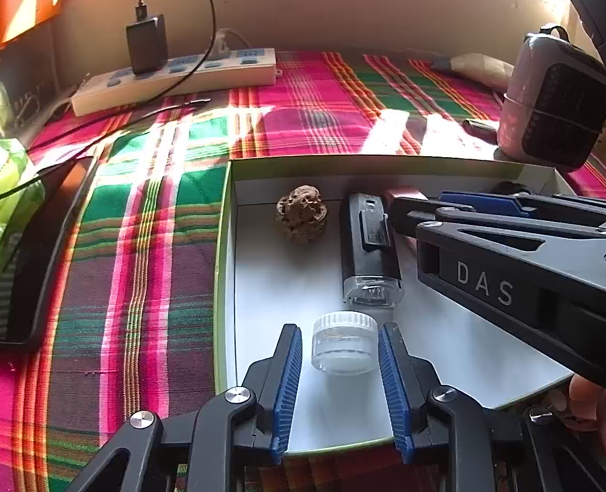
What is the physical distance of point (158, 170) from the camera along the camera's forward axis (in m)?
0.222

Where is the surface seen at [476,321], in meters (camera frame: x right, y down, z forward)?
(0.090, 0.040, 0.148)

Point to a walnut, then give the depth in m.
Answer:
(301,212), 0.159 m

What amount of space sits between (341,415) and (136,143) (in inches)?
10.33

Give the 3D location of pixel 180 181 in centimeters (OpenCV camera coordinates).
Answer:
(-8.7, -4.5, 21.2)

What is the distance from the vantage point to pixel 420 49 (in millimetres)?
452

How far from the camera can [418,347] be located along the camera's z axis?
0.140 meters

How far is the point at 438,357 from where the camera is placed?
136 mm

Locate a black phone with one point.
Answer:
(29, 256)

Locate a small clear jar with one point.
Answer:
(344, 348)

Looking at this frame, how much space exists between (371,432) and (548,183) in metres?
0.227

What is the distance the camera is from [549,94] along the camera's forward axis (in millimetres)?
191

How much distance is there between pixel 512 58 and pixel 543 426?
67.5 cm

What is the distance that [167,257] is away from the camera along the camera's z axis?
17.1 cm

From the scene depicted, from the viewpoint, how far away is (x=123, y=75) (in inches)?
12.12

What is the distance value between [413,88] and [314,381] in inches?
14.21

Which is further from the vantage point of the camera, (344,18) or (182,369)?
(344,18)

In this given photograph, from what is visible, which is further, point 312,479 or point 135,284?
point 135,284

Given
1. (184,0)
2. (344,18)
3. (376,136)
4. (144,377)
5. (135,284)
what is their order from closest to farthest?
(144,377) < (135,284) < (376,136) < (184,0) < (344,18)

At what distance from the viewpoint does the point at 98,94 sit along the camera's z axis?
289mm
